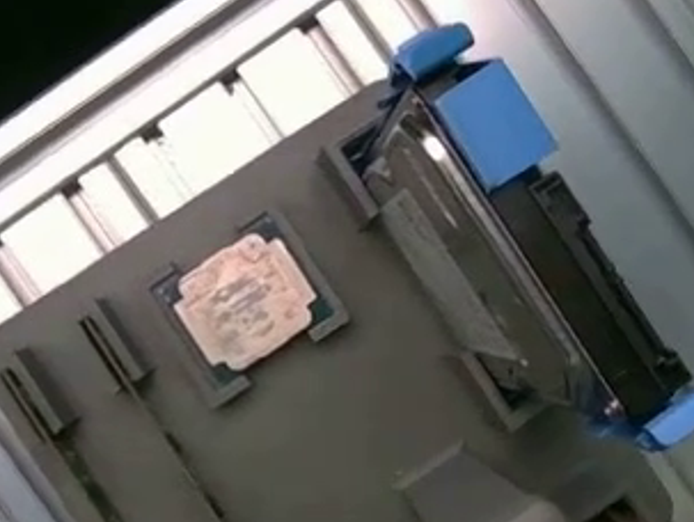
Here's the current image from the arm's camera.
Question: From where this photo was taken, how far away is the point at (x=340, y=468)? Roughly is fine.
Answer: 36 centimetres.

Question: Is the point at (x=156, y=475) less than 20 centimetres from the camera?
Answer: No.

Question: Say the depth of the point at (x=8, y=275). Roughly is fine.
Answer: 37 centimetres.

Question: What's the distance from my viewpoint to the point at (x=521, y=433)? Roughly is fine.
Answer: 37 centimetres.

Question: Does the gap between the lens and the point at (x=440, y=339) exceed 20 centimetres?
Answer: Yes.

